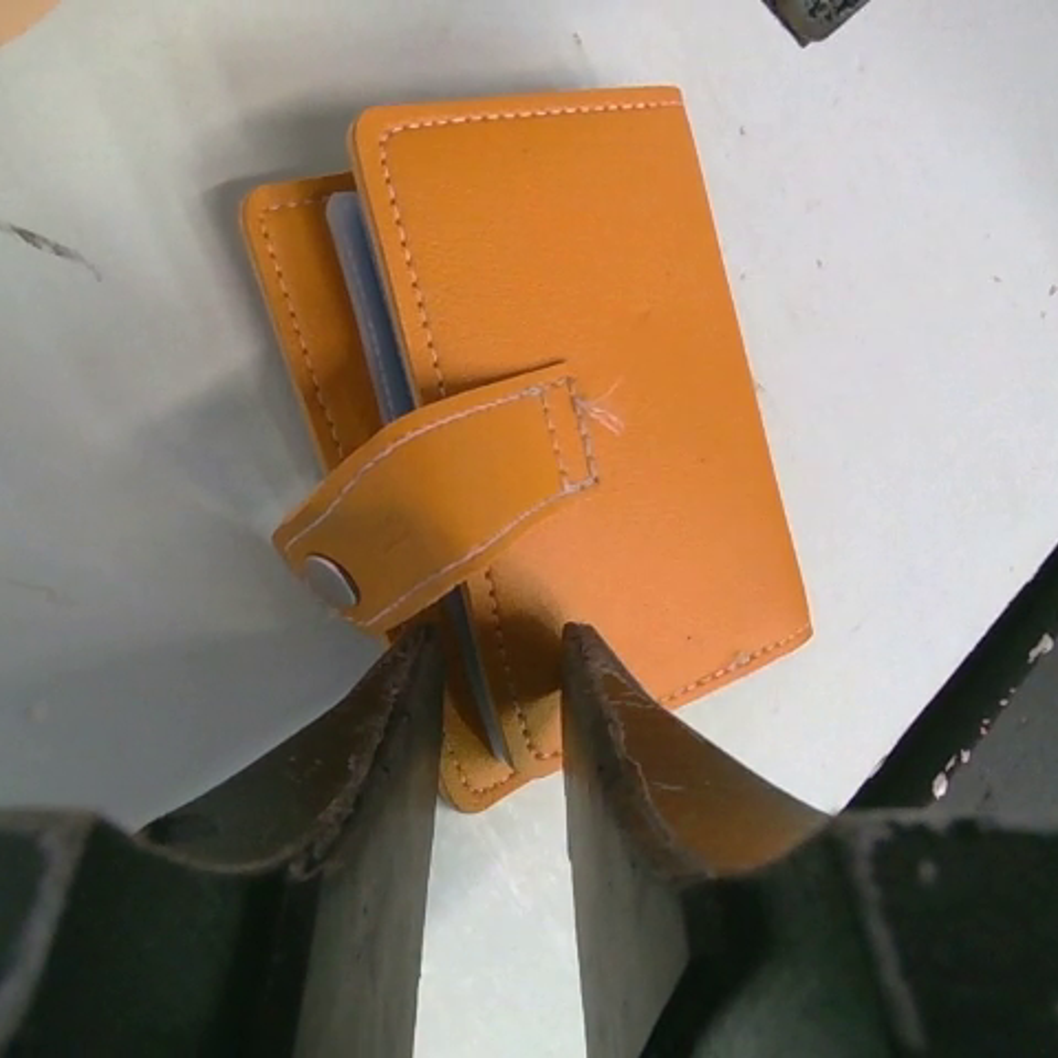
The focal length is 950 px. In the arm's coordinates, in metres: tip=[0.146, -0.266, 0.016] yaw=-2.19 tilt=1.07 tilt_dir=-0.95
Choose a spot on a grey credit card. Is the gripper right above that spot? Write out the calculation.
Grey credit card: pixel (355, 254)
Spot straight below the gripper: (497, 645)
Error right in the image ≈ -0.026 m
Error up in the image ≈ 0.057 m
Image right, in the arm's axes = (cos(yaw), sin(yaw)) = (cos(-2.19), sin(-2.19)) = (-0.580, -0.814)
Image up, in the arm's axes = (-sin(yaw), cos(yaw)) = (0.814, -0.580)
Move = error right * image right + error up * image up = -0.026 * (-0.580, -0.814) + 0.057 * (0.814, -0.580) = (0.061, -0.012) m
Target = tip + move = (0.146, -0.266) + (0.061, -0.012) = (0.207, -0.278) m
Length of the move = sqrt(0.061^2 + (-0.012)^2) = 0.062 m
Lined up (within 0.02 m)? 0.062 >= 0.02, so no
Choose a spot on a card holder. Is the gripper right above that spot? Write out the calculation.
Card holder: pixel (563, 494)
Spot straight below the gripper: (497, 645)
Error right in the image ≈ 0.004 m
Error up in the image ≈ 0.022 m
Image right, in the arm's axes = (cos(yaw), sin(yaw)) = (cos(-2.19), sin(-2.19)) = (-0.580, -0.814)
Image up, in the arm's axes = (-sin(yaw), cos(yaw)) = (0.814, -0.580)
Move = error right * image right + error up * image up = 0.004 * (-0.580, -0.814) + 0.022 * (0.814, -0.580) = (0.016, -0.016) m
Target = tip + move = (0.146, -0.266) + (0.016, -0.016) = (0.162, -0.282) m
Length of the move = sqrt(0.016^2 + (-0.016)^2) = 0.023 m
Lined up (within 0.02 m)? 0.023 >= 0.02, so no
